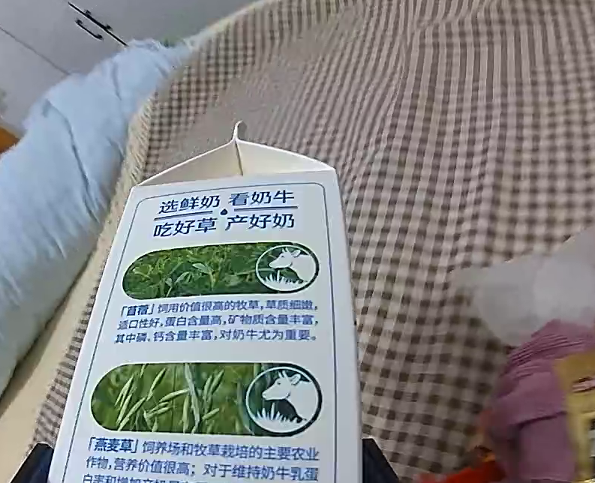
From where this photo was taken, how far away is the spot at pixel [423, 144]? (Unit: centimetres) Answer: 39.9 cm
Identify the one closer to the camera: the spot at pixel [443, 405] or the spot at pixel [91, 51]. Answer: The spot at pixel [443, 405]
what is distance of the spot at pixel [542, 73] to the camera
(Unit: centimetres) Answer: 36.0 cm
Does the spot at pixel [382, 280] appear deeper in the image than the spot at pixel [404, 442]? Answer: Yes
